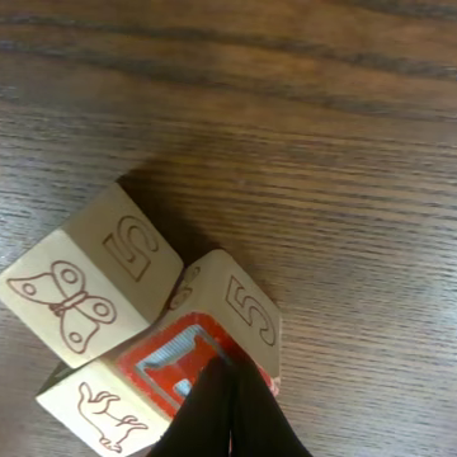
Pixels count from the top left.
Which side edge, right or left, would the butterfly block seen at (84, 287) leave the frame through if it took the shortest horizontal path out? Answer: Left.
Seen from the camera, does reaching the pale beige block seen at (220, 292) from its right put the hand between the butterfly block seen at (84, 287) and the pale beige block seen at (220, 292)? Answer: No.
